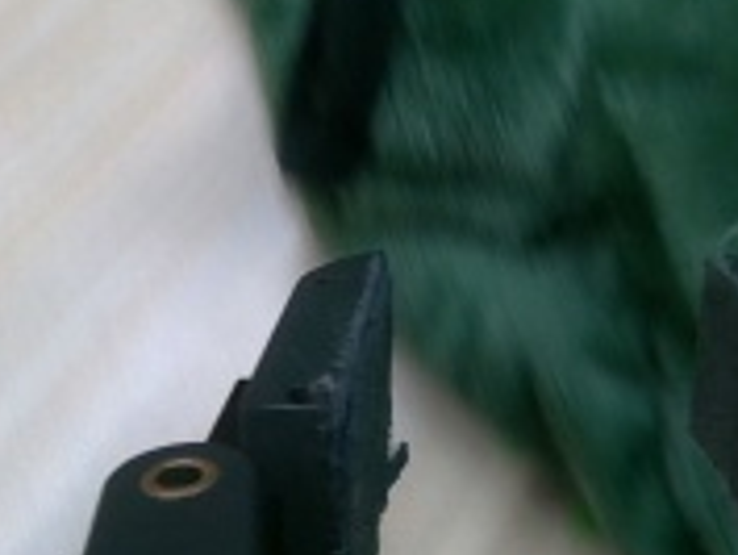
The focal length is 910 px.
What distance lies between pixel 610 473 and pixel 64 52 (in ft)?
0.493

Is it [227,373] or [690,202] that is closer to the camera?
[690,202]

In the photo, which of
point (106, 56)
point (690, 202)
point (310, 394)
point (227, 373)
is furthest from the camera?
point (106, 56)

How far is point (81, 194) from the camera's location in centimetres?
19.4

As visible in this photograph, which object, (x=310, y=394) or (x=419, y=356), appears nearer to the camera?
(x=310, y=394)

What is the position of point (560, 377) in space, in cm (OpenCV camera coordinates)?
(3.4, 1.8, 15.8)

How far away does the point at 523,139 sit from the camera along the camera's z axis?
0.166 m

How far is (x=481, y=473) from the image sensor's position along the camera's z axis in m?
0.168

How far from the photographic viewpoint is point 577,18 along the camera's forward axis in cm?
16.5

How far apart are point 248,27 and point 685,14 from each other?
103 mm

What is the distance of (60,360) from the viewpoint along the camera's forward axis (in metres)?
0.178

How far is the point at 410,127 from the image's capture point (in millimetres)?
170

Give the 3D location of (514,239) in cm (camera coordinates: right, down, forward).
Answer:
(2.8, -0.7, 17.0)

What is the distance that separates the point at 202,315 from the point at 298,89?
0.048 metres

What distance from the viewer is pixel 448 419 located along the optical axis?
0.173 metres

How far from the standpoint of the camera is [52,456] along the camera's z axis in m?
0.169

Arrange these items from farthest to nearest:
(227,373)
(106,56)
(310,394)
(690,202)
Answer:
(106,56)
(227,373)
(690,202)
(310,394)

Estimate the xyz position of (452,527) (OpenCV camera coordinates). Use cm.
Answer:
(1.6, 4.5, 16.4)

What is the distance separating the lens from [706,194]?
152mm

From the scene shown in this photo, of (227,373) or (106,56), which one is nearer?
(227,373)

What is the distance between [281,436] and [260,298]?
0.110 m

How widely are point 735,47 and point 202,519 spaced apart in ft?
0.417

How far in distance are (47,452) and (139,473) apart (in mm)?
107
